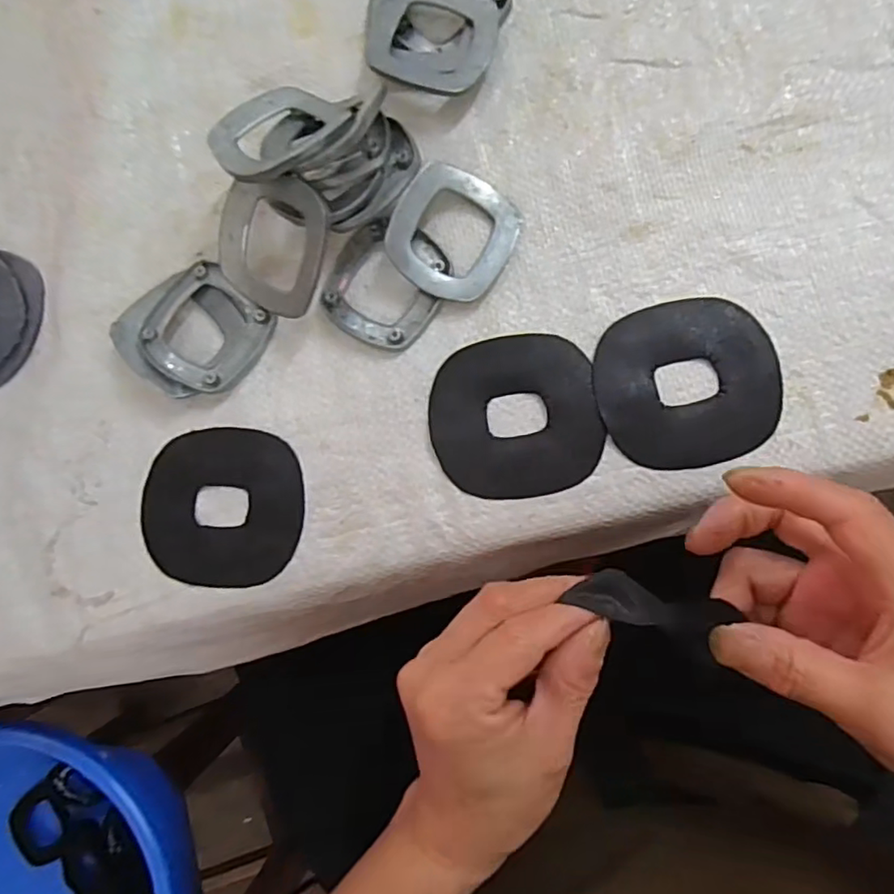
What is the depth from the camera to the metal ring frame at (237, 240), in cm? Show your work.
Edges: (283, 176), (283, 317)
Actual size across the view ≈ 6.7 cm
Apparent size = 317 - 176 = 141 px
Focal length ≈ 600 px
Depth = focal length × actual size / apparent size = 600 × 6.7 / 141 = 28.5 cm
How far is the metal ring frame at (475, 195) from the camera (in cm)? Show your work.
Edges: (481, 179), (418, 289)
Actual size across the view ≈ 6.2 cm
Apparent size = √((481 - 418)² + (289 - 179)²) = 127 px
Depth = focal length × actual size / apparent size = 600 × 6.2 / 127 = 29.3 cm
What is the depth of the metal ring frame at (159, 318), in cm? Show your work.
Edges: (219, 267), (128, 365)
Actual size across the view ≈ 6.8 cm
Apparent size = √((219 - 128)² + (365 - 267)²) = 134 px
Depth = focal length × actual size / apparent size = 600 × 6.8 / 134 = 30.4 cm
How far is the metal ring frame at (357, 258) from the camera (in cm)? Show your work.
Edges: (420, 230), (364, 343)
Actual size across the view ≈ 6.3 cm
Apparent size = √((420 - 364)² + (343 - 230)²) = 126 px
Depth = focal length × actual size / apparent size = 600 × 6.3 / 126 = 30.0 cm
